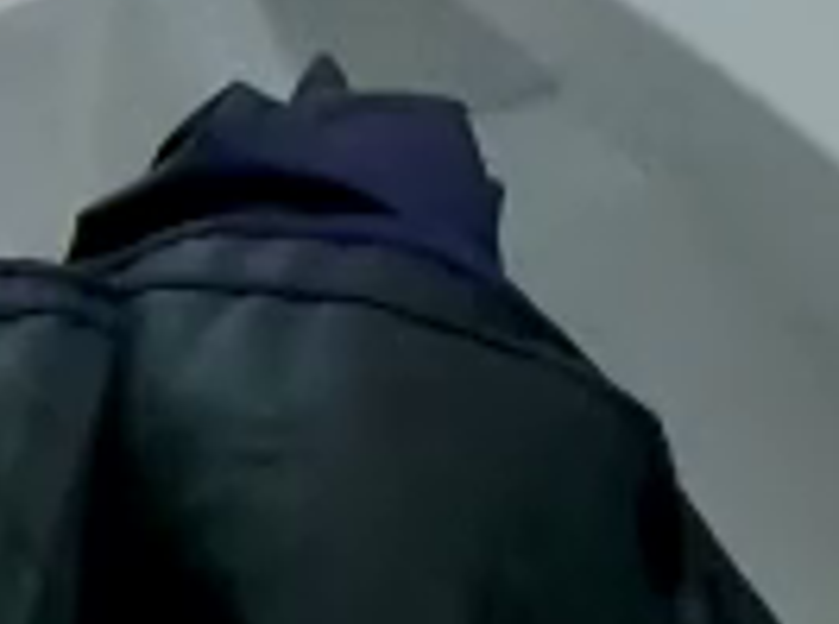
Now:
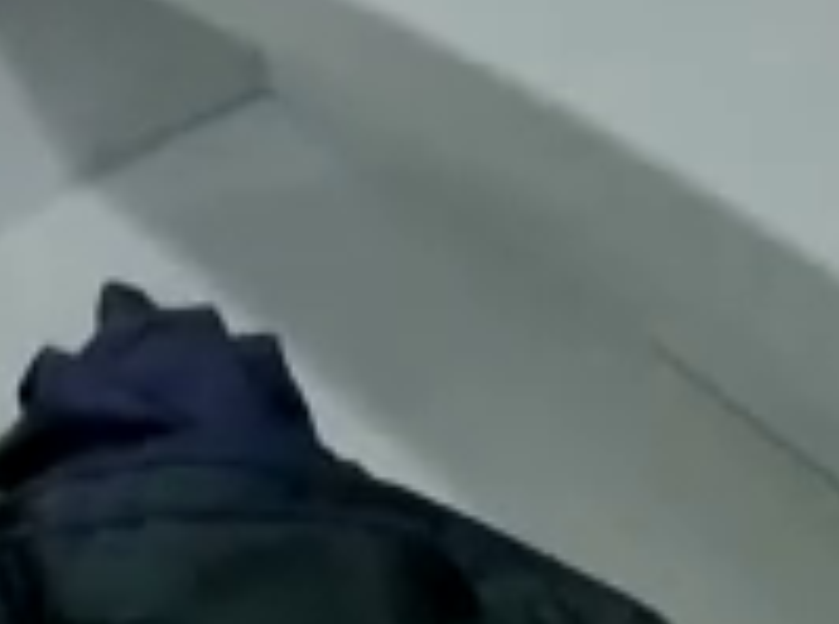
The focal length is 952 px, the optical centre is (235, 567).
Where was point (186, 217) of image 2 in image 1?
hidden
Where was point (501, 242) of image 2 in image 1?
[786, 313]
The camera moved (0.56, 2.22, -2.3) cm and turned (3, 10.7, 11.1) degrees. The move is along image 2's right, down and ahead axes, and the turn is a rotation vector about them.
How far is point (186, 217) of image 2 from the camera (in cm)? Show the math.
Same point in image 1: hidden, so can't triangulate
Estimated depth: about 30.2 cm
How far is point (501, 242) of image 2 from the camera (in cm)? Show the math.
Same point in image 1: (786, 313)
Lens distortion: too large to triangulate
Estimated depth: about 28.2 cm
